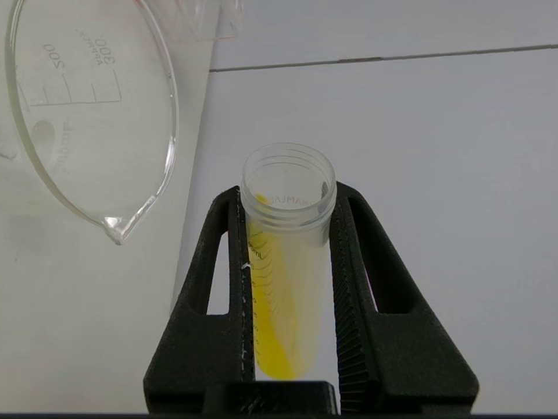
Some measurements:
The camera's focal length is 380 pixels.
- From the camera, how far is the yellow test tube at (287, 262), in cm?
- Roughly 10.1cm from the viewpoint.
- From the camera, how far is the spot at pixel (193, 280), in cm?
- Roughly 7.7cm from the viewpoint.
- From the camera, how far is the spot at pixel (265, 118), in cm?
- Roughly 42.1cm from the viewpoint.
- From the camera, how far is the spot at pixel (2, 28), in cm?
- Roughly 18.0cm from the viewpoint.
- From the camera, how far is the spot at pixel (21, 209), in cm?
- Roughly 19.8cm from the viewpoint.
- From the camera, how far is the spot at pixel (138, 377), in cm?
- Roughly 31.5cm from the viewpoint.
